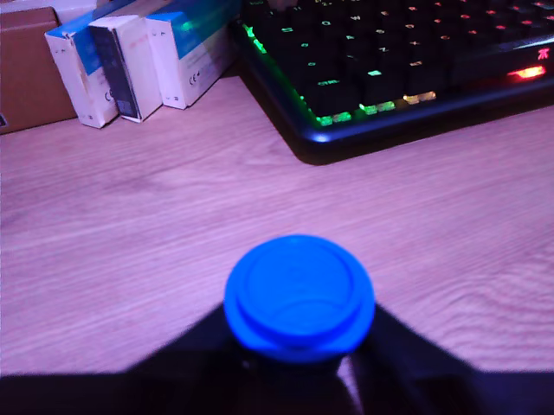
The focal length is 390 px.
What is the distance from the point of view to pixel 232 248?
0.512ft

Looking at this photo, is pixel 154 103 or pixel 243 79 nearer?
pixel 154 103

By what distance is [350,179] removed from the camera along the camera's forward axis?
18.6 centimetres

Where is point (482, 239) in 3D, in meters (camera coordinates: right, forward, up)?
(0.081, 0.157, -0.011)

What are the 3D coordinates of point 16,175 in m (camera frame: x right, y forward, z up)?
(-0.129, 0.192, 0.017)

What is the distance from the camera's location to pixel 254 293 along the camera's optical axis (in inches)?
3.49

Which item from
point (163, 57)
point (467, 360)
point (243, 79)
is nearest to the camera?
point (467, 360)

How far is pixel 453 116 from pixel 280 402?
16.3 cm

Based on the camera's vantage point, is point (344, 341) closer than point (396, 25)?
Yes

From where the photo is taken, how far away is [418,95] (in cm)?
19.2

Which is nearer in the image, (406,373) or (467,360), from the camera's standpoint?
(406,373)

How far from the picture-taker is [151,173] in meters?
0.192

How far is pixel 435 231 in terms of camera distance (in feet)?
0.527

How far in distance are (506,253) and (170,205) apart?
140 mm

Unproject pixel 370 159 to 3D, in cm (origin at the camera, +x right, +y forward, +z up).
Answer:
(4.6, 19.8, 2.6)

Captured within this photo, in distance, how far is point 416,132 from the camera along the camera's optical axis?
0.702 feet

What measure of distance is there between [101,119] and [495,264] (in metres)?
0.207

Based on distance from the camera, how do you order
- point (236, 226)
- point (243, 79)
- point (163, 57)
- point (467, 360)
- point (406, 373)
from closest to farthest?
point (406, 373), point (467, 360), point (236, 226), point (163, 57), point (243, 79)

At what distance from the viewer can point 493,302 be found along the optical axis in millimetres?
136

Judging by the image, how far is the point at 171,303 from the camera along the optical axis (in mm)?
138

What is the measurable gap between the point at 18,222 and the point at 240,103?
0.442 feet

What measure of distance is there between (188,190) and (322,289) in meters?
0.110

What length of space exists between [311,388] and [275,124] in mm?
150
